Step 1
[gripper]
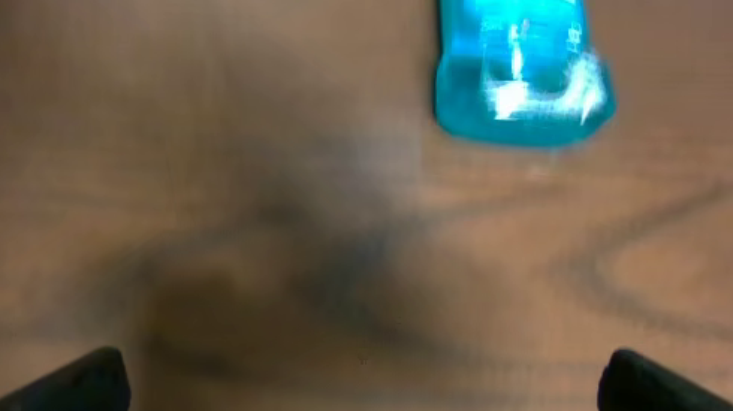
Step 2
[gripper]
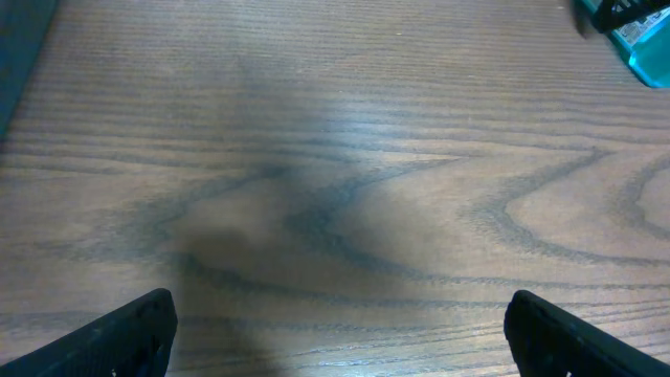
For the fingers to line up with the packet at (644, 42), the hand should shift 22.2 cm to the right.
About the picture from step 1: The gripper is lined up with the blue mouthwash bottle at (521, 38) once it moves 7.1 cm to the right and 4.5 cm up.
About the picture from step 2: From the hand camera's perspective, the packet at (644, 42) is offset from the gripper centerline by 6.0 cm up.
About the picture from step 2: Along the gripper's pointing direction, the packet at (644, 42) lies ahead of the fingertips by 19.5 cm.
